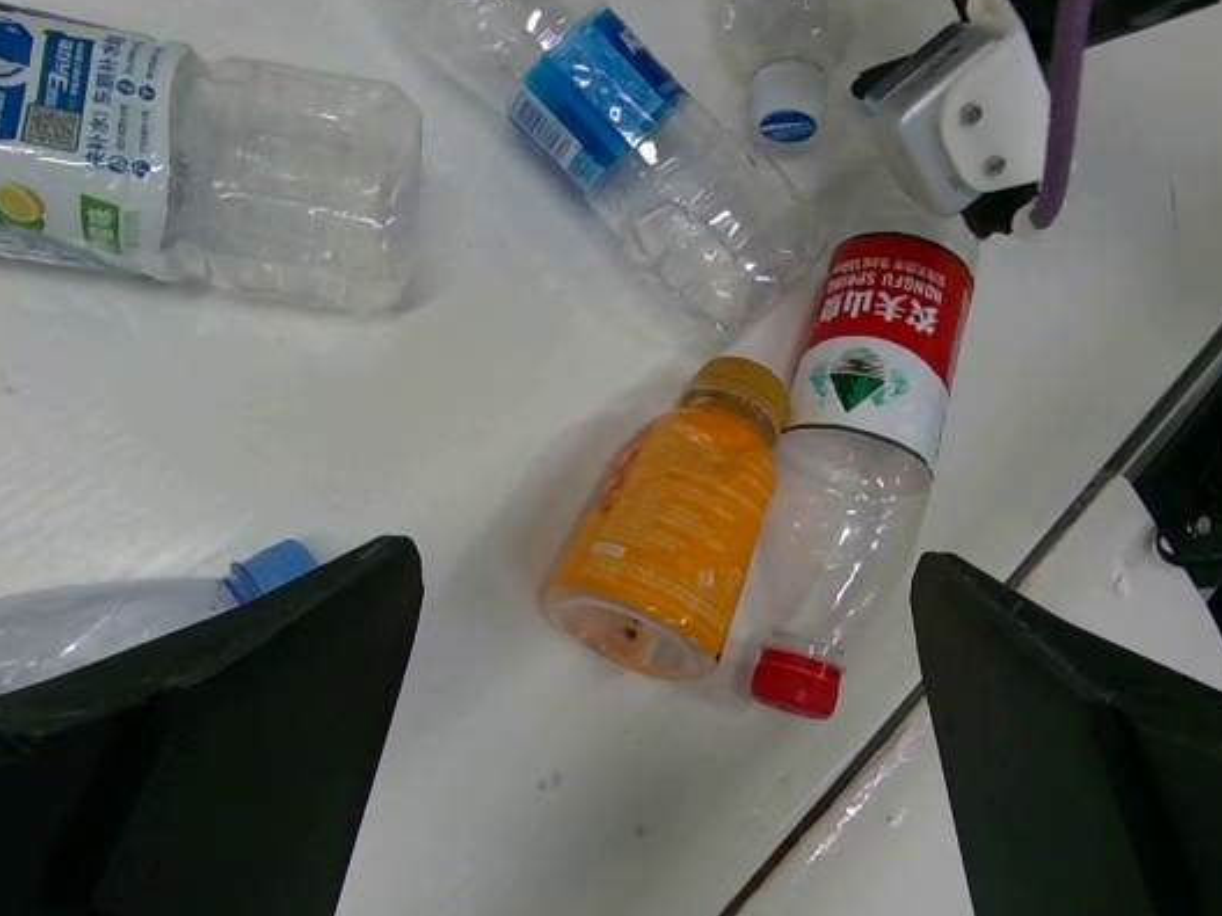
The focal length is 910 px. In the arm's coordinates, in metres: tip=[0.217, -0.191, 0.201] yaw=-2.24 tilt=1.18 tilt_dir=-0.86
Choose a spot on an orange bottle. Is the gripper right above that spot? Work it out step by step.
Orange bottle: pixel (664, 509)
Spot straight below the gripper: (446, 630)
Offset right in the picture ≈ 0.057 m
Offset up in the picture ≈ 0.039 m
Picture right, in the arm's axes = (cos(yaw), sin(yaw)) = (cos(-2.24), sin(-2.24)) = (-0.620, -0.784)
Picture up, in the arm's axes = (-sin(yaw), cos(yaw)) = (0.784, -0.620)
Move = offset right × picture right + offset up × picture up = 0.057 × (-0.620, -0.784) + 0.039 × (0.784, -0.620) = (-0.005, -0.069) m
Goal = tip + move = (0.217, -0.191) + (-0.005, -0.069) = (0.212, -0.260) m
Distance to move = √((-0.005)² + (-0.069)²) = 0.069 m
Lined up (within 0.02 m)? 0.069 ≥ 0.02, so no
